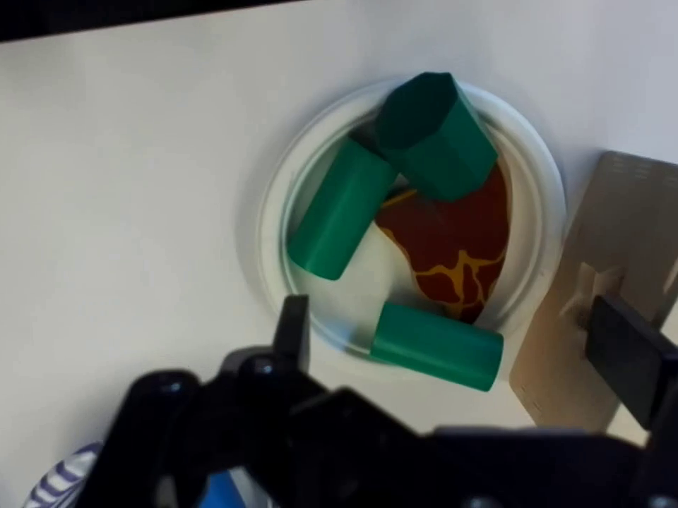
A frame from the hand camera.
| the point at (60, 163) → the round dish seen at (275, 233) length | 10.0 cm |
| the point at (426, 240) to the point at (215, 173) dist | 10.5 cm |
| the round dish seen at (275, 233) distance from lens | 24.0 cm |
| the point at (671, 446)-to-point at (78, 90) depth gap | 14.2 cm |
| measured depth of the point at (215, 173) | 24.2 cm |
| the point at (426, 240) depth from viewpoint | 25.0 cm |
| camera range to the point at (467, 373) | 24.6 cm |
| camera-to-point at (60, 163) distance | 23.5 cm |
